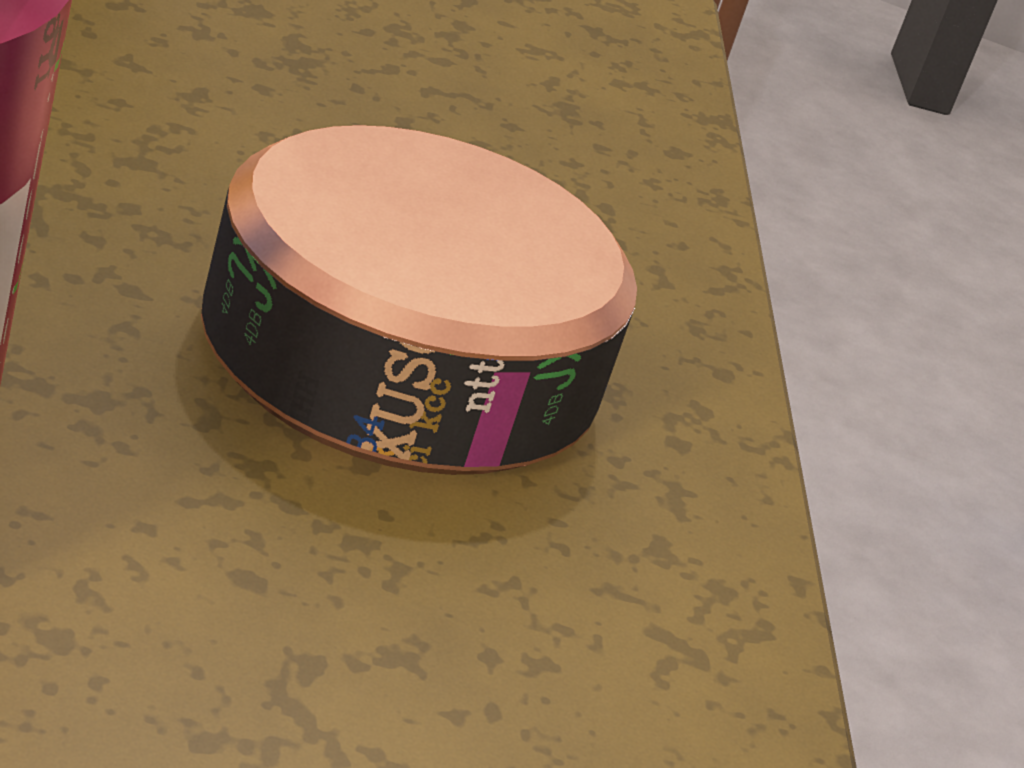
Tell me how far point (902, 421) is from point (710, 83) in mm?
1544

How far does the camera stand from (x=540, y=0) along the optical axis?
65.8 cm

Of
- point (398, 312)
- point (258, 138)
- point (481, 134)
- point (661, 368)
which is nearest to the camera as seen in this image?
point (398, 312)

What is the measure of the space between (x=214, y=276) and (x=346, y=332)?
41mm

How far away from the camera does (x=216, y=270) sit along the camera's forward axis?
17.43 inches

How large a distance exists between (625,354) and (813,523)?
147.9 cm

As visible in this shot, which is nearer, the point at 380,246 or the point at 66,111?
the point at 380,246

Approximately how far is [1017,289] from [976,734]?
83.1 centimetres

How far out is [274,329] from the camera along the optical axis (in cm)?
42.5

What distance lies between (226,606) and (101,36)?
220 mm

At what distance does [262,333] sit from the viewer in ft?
1.403

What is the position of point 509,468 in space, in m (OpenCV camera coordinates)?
(0.000, 0.017, 0.439)

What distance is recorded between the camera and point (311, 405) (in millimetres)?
426

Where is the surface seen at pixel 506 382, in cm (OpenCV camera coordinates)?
(-0.1, 0.0, 42.3)

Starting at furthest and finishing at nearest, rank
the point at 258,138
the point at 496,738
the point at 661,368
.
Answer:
the point at 258,138 > the point at 661,368 > the point at 496,738

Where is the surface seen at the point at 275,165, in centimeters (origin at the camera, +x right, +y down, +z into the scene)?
(-4.8, -4.4, 44.9)

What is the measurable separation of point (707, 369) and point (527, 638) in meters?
0.119

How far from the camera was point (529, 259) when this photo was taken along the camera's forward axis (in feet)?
1.460

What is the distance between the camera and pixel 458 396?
0.422 m

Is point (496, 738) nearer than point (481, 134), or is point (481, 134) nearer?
point (496, 738)

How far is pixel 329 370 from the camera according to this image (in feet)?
1.383

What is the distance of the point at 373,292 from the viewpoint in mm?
417
